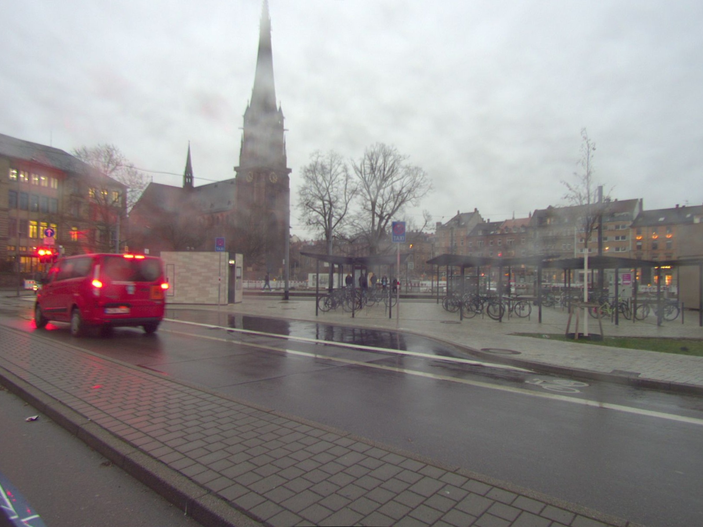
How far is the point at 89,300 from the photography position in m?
9.84

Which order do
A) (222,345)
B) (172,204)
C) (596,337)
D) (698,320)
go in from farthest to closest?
(172,204), (222,345), (698,320), (596,337)

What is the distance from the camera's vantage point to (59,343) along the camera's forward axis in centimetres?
880

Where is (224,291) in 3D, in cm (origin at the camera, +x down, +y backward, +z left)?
(143, -2306, 671)

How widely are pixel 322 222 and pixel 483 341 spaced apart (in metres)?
57.0

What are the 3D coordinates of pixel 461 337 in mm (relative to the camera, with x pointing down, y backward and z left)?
(1884, -11556, -2867)

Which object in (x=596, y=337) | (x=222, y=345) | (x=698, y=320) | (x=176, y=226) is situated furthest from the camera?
(x=176, y=226)

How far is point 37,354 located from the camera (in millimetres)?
7471

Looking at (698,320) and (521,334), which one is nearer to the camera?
(521,334)

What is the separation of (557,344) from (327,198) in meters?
54.7

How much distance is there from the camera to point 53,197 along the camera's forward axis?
75.8 meters

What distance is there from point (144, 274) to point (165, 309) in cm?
98

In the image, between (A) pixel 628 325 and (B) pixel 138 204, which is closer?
(A) pixel 628 325

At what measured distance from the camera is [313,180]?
228ft

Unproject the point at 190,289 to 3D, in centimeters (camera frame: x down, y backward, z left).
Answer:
(134, -2320, 862)

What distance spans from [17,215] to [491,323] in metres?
80.0

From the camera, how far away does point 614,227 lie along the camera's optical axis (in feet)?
39.7

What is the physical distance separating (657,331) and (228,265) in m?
16.6

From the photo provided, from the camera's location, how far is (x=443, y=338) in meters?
11.1

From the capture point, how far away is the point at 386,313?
19638mm

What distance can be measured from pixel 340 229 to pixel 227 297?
1596 inches

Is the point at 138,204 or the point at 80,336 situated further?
the point at 138,204

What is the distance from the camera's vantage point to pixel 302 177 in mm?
65138
